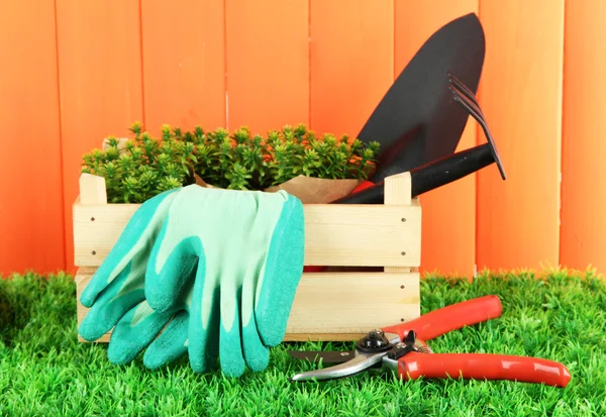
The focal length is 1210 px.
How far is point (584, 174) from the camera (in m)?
1.168
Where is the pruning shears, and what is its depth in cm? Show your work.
Location: (428, 363)
Endpoints: (289, 351), (568, 370)
Size in pixels = √((568 − 289)² + (370 − 351)²) = 280 px
True size ≈ 19.1 cm
Depth = focal length × true size / size in pixels = 1210 × 19.1 / 280 = 82.5 cm
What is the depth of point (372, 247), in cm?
91.1
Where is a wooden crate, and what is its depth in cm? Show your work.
Location: (327, 242)
Endpoints: (76, 236), (418, 276)
Size in pixels = √((418 − 76)² + (276 − 236)²) = 344 px
True size ≈ 25.9 cm
Depth = focal length × true size / size in pixels = 1210 × 25.9 / 344 = 91.1 cm
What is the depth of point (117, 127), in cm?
117.6
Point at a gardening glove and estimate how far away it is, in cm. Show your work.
Location: (227, 274)
Endpoints: (205, 371), (243, 191)
Size in pixels = √((243 − 205)² + (371 − 191)²) = 184 px
True size ≈ 12.7 cm
Depth = focal length × true size / size in pixels = 1210 × 12.7 / 184 = 83.5 cm
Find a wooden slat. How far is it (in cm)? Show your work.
Location: (319, 234)
Endpoints: (74, 228), (419, 237)
Size in pixels = √((419 − 74)² + (237 − 228)²) = 345 px
True size ≈ 25.9 cm
Depth = focal length × true size / size in pixels = 1210 × 25.9 / 345 = 90.8 cm
